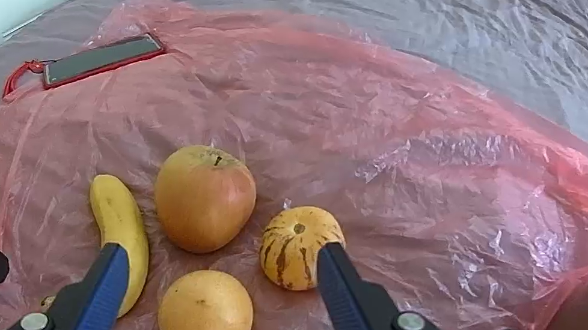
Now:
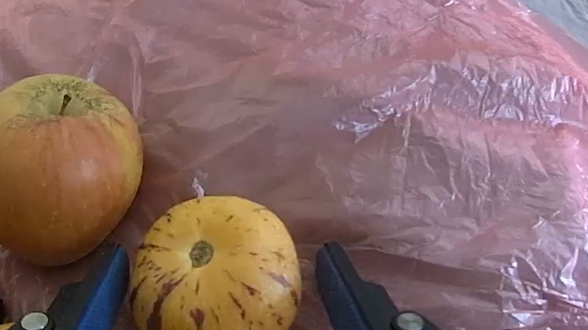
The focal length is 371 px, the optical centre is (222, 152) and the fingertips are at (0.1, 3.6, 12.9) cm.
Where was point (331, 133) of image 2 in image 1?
[353, 178]
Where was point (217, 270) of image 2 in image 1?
[308, 233]
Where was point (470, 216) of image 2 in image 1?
[430, 216]
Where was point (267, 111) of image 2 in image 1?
[318, 168]
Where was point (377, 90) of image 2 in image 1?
[376, 155]
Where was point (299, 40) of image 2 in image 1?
[333, 129]
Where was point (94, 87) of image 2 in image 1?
[226, 154]
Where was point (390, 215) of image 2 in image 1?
[386, 217]
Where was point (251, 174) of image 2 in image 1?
[312, 200]
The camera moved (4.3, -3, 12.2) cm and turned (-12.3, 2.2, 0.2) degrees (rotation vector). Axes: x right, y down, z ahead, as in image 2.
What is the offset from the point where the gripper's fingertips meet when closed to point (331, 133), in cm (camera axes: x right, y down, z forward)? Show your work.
Same point in image 1: (353, 178)
Lens distortion: small
Without the rotation = (353, 178) rotated by (12.3, -2.2, -0.2) degrees = (338, 98)
Parallax in y = 98 − 133 = -35 px
Pixels from centre = 98 − 152 = -54 px
Depth = (focal length × move down − pixels from centre × move ahead) ÷ parallax = (371 × (-3) − (-54) × 12.2) ÷ (-35) = (-1113 − (-658.8)) ÷ (-35) = -454.2 ÷ (-35) = 13.0 cm
Right of the camera = (x − centre x) × depth ÷ focal length = (331 − 222) × 13.0 ÷ 371 = 3.8 cm
Down from the camera = (y − centre y) × depth ÷ focal length = (133 − 152) × 13.0 ÷ 371 = -0.7 cm
From the fingertips = (right, down, depth) − fingertips = (3.8, -0.7, 13.0) − (0.1, 3.6, 12.9) = (3.7, -4.3, 0.1) cm
Would closing now pinch that exact spot? no
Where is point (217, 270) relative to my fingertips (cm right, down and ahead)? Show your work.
Same point in image 1: (308, 233)
Lens distortion: small
Without the rotation = (308, 233) rotated by (12.3, -2.2, -0.2) degrees = (291, 152)
Parallax in y = 152 − 270 = -118 px
Pixels from centre = 152 − 152 = 0 px
Depth = (focal length × move down − pixels from centre × move ahead) ÷ parallax = (371 × (-3) − 0 × 12.2) ÷ (-118) = (-1113 − 0) ÷ (-118) = -1113 ÷ (-118) = 9.4 cm
Right of the camera = (x − centre x) × depth ÷ focal length = (217 − 222) × 9.4 ÷ 371 = -0.1 cm
Down from the camera = (y − centre y) × depth ÷ focal length = (270 − 152) × 9.4 ÷ 371 = 3.0 cm
From the fingertips = (right, down, depth) − fingertips = (-0.1, 3.0, 9.4) − (0.1, 3.6, 12.9) = (-0.2, -0.6, -3.5) cm
Would closing now pinch that exact spot? maybe
